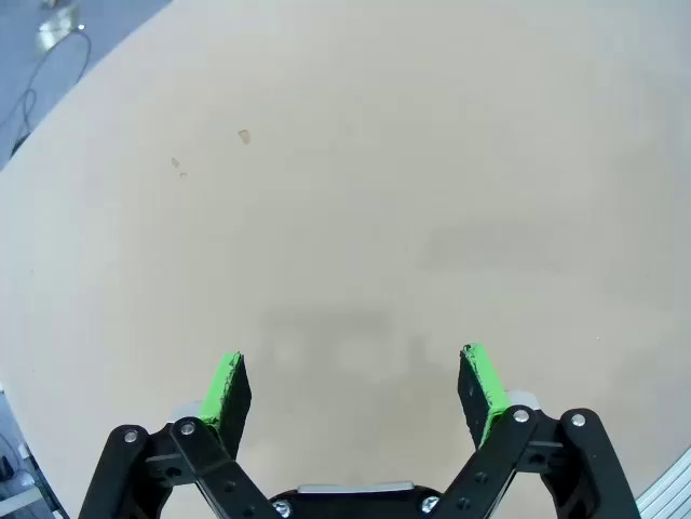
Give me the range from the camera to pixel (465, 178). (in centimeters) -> Close to 24.4 centimeters.
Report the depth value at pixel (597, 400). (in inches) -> Estimated at 8.6 inches.
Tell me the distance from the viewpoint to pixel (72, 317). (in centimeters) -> About 27.9 centimeters.
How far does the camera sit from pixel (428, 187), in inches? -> Estimated at 9.7 inches.
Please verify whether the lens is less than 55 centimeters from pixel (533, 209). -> yes
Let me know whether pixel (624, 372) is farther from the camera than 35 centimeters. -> no
